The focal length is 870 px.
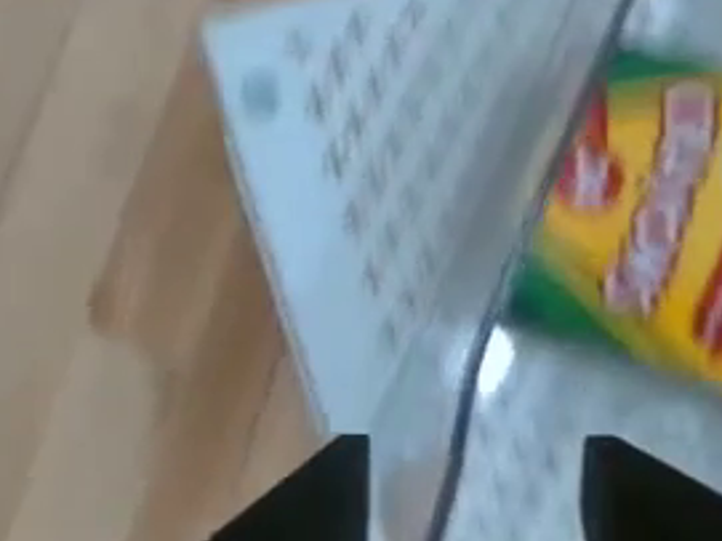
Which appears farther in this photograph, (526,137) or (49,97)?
(49,97)

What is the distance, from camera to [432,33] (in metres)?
0.23

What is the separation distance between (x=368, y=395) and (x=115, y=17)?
0.21 m

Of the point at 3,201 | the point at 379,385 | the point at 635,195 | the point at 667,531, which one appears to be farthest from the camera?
the point at 3,201

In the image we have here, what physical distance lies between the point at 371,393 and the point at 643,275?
2.97 inches

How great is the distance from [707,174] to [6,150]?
269 millimetres

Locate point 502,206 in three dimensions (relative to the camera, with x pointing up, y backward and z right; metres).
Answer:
(0.017, -0.235, 0.038)

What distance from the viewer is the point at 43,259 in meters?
0.35

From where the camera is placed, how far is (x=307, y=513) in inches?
3.12

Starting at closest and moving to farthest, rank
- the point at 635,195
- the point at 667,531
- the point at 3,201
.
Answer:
the point at 667,531 → the point at 635,195 → the point at 3,201

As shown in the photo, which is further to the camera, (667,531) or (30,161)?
(30,161)

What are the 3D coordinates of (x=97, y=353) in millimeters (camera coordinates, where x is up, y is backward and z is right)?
(-34, -353, -106)

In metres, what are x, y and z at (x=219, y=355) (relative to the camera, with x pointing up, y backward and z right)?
(-0.036, -0.360, -0.058)

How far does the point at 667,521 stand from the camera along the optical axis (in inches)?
3.07

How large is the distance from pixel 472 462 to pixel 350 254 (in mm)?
65

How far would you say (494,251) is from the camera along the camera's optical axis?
235 mm

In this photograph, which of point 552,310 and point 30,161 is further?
point 30,161

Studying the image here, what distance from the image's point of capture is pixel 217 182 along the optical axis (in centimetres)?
36.2

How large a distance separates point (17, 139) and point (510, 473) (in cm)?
23.8

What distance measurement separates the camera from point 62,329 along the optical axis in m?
0.35

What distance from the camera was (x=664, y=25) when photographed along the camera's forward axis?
0.804 ft

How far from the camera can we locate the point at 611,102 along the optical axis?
8.01 inches

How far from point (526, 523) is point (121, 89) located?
0.24 m
